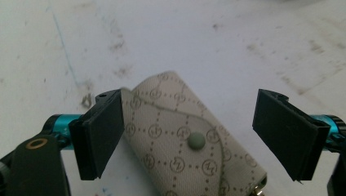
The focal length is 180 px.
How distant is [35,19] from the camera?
21.7cm

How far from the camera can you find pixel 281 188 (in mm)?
122

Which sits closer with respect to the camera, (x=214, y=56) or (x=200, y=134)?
(x=200, y=134)

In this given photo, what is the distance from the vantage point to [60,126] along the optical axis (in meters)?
0.08

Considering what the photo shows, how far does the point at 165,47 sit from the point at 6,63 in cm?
16.2

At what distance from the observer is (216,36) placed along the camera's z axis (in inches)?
8.21

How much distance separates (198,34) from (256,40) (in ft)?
0.22

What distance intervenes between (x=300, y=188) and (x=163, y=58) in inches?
6.21

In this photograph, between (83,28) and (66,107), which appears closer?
(66,107)

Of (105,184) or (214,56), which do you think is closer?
(105,184)

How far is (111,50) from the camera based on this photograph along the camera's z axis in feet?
0.63

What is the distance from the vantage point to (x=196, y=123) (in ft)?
0.37

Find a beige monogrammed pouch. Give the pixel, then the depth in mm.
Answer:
(180,143), 108 mm

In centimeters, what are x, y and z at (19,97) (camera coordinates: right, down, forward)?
(-13.6, 0.0, 15.6)

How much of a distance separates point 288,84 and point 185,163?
0.447ft

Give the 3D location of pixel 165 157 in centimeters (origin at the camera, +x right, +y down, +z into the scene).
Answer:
(-0.5, 3.6, 10.6)

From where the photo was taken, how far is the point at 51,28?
20.9 cm

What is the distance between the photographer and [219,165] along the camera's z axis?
10.2cm
